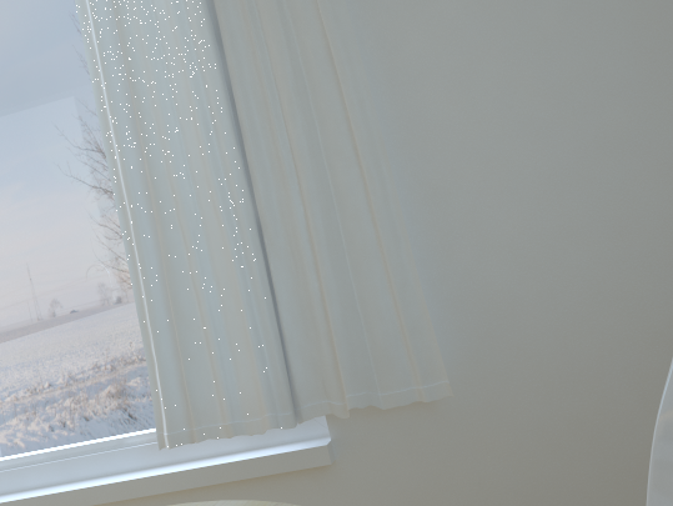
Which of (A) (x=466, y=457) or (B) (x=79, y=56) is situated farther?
(B) (x=79, y=56)

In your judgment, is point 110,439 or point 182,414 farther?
point 110,439

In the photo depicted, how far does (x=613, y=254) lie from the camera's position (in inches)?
107

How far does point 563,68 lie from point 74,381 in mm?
1594

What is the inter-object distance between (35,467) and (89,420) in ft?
0.67

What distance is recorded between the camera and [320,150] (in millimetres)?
2779

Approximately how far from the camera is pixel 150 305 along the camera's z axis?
2880 mm

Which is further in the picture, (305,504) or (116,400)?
(116,400)

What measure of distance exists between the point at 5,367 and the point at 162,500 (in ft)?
2.02

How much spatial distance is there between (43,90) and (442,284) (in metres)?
1.27

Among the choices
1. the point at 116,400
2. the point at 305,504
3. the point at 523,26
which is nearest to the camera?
the point at 523,26

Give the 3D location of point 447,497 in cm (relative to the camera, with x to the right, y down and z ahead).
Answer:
(27, 60, 285)

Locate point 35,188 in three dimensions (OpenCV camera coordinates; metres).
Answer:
(-0.87, -0.18, 3.13)

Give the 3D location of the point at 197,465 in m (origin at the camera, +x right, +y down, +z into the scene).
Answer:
(-0.37, 0.56, 2.97)

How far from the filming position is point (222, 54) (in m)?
2.86

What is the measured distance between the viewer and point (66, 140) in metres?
3.10

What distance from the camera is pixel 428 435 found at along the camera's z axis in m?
2.85

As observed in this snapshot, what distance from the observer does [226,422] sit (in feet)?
9.23

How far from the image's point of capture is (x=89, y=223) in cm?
310

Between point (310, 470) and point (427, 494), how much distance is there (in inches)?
11.9

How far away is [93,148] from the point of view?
3.08 m

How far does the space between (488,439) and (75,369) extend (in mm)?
1165

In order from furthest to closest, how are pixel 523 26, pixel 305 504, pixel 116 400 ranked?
1. pixel 116 400
2. pixel 305 504
3. pixel 523 26
